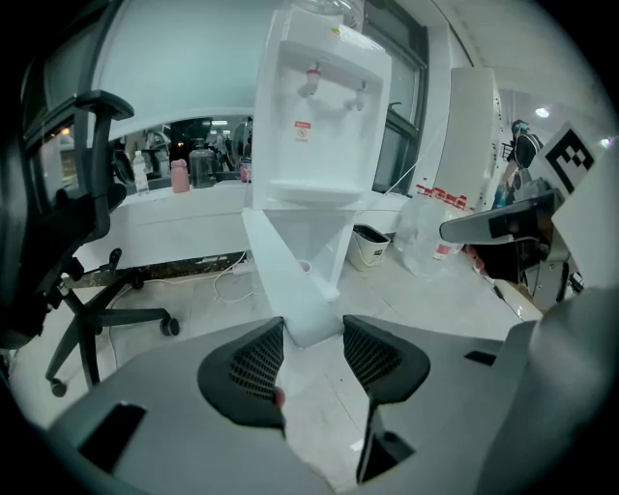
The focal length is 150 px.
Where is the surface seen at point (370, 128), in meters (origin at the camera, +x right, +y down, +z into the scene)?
(0.145, -0.283, 0.277)

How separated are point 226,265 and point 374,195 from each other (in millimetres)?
979

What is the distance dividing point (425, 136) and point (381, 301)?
1568mm

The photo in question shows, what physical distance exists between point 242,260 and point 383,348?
27.33 inches

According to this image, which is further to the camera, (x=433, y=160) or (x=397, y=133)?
(x=397, y=133)

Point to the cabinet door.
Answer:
(283, 285)

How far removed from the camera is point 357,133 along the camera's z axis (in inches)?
11.38

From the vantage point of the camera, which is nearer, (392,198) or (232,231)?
(232,231)

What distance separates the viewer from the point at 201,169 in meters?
0.519

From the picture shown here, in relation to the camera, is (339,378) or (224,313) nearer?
(339,378)

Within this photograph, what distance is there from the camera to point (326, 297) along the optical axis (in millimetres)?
538

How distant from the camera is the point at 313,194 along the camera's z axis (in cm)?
28.7

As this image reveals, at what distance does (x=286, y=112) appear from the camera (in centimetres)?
22.3

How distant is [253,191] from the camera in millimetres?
262

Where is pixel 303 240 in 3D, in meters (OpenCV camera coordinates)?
(-0.027, -0.025, 0.581)

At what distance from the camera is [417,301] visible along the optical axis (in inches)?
23.75

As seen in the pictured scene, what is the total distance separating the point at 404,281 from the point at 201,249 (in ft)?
3.386

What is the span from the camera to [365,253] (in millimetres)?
711
